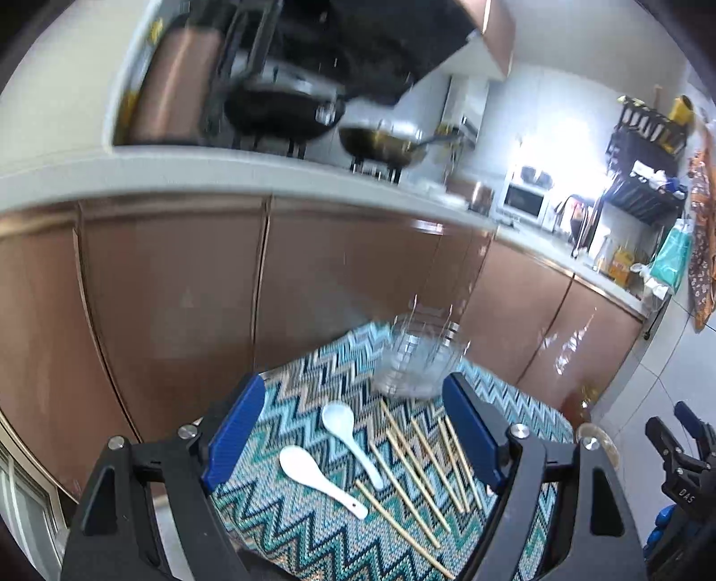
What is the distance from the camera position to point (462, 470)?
1.130 ft

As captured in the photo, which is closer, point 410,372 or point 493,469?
point 493,469

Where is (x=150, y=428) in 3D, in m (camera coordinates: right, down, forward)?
(-0.361, 0.227, 0.348)

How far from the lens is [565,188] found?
1257 millimetres

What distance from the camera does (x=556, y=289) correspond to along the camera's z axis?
1.013 meters

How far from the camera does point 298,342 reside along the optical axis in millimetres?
540

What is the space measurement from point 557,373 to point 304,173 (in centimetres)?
137.2

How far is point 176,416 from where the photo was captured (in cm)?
38.6

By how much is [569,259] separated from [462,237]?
0.597 metres

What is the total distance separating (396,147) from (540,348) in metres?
1.103

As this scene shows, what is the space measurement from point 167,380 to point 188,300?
145 mm

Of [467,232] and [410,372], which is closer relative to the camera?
[410,372]

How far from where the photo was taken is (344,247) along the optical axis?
50.4 centimetres

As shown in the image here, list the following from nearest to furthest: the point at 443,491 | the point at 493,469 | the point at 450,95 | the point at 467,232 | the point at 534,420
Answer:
1. the point at 493,469
2. the point at 443,491
3. the point at 534,420
4. the point at 467,232
5. the point at 450,95

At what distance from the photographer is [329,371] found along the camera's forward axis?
50.0 centimetres

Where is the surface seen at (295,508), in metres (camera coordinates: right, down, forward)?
(-0.069, 0.244, 0.249)

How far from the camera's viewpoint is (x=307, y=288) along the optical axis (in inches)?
19.13

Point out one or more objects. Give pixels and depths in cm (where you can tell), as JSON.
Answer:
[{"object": "wire utensil holder", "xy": [423, 362]}, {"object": "zigzag-patterned cloth", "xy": [313, 527], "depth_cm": 23.2}]
